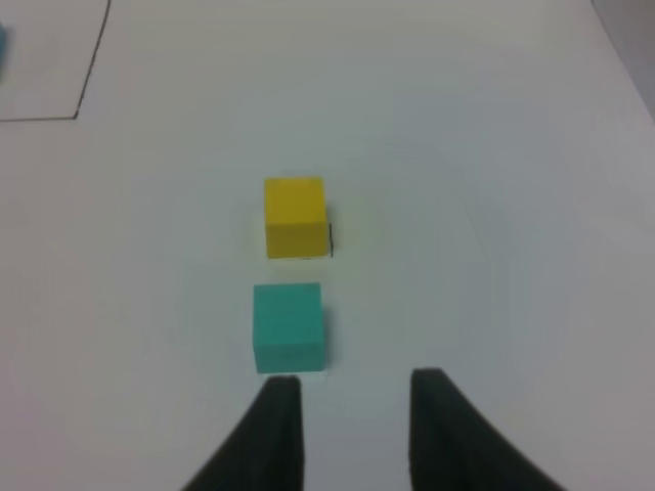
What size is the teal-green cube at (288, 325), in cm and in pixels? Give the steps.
Physical size: about 5.2 cm
Opposite edges: (287, 285), (290, 372)
Size in pixels = sqrt((290 - 287)^2 + (372 - 285)^2) = 87 px
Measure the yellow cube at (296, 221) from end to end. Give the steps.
Physical size: about 5.4 cm
Opposite edges: (295, 178), (297, 257)
Size in pixels = sqrt((297 - 295)^2 + (257 - 178)^2) = 79 px
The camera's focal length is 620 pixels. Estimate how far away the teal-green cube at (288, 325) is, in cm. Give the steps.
Depth = focal length * physical size / size in pixels = 620 * 5.2 / 87 = 37.1 cm
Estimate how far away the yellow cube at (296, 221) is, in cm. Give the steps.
Depth = focal length * physical size / size in pixels = 620 * 5.4 / 79 = 42.4 cm
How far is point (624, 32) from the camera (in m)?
0.583
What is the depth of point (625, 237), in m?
0.454
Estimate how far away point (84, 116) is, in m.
0.508
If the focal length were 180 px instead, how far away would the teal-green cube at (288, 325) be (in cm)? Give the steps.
Depth = focal length * physical size / size in pixels = 180 * 5.2 / 87 = 10.8 cm
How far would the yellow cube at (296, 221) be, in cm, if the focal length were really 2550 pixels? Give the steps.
Depth = focal length * physical size / size in pixels = 2550 * 5.4 / 79 = 174.3 cm
